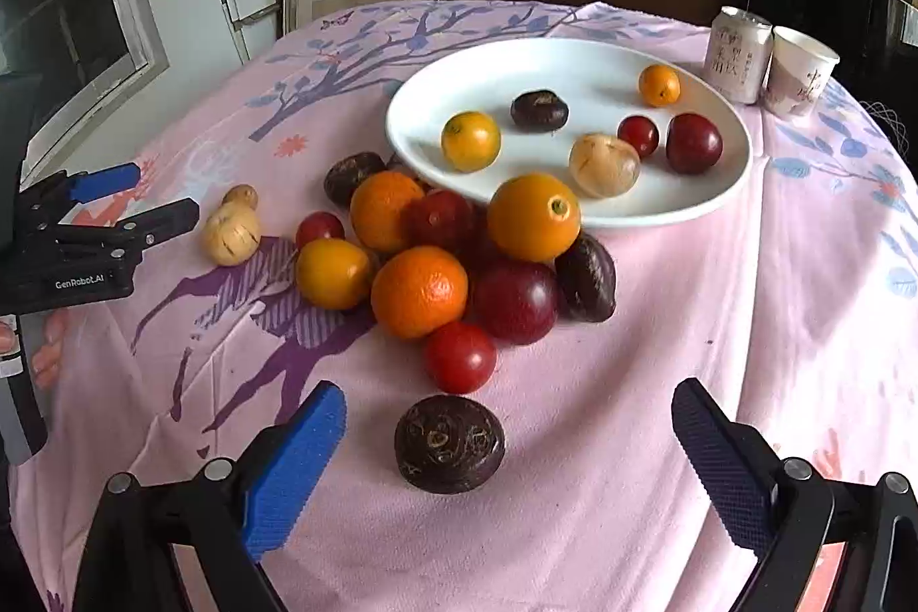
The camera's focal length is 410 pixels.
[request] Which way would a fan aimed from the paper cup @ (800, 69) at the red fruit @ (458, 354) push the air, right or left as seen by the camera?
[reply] Left.
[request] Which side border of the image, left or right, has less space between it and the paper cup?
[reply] Right.
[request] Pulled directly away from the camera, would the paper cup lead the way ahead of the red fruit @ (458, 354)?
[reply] Yes.
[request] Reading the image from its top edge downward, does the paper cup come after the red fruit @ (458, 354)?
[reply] No.
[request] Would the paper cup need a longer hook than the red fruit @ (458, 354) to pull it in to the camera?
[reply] Yes.
